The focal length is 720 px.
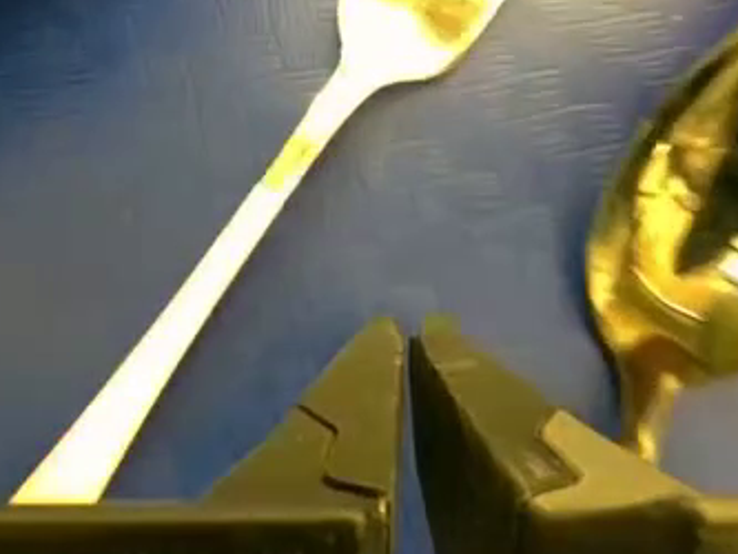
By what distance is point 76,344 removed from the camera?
0.384 ft

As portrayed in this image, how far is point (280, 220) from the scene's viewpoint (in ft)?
0.406

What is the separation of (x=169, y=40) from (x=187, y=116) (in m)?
0.015

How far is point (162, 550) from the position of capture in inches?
1.38

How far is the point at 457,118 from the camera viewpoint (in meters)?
0.130

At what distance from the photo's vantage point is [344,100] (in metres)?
0.124

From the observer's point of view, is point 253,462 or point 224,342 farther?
point 224,342

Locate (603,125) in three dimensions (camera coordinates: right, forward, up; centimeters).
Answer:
(4.3, 13.2, 2.8)

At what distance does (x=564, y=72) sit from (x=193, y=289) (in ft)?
0.257

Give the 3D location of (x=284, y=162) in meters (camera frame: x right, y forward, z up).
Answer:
(-0.014, 0.120, 0.019)

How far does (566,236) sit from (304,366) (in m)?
0.051

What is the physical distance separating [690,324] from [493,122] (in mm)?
48

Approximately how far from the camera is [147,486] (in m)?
0.114

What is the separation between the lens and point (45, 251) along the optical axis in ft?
0.392

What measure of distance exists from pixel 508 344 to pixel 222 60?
0.235 ft

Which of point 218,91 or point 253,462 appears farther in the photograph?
point 218,91

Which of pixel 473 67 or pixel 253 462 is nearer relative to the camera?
pixel 253 462

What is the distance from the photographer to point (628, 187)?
0.117 meters

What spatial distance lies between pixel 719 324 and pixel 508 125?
0.049 m

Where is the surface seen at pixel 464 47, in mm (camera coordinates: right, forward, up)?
(17, 129, 42)

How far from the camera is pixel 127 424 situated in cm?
11.2
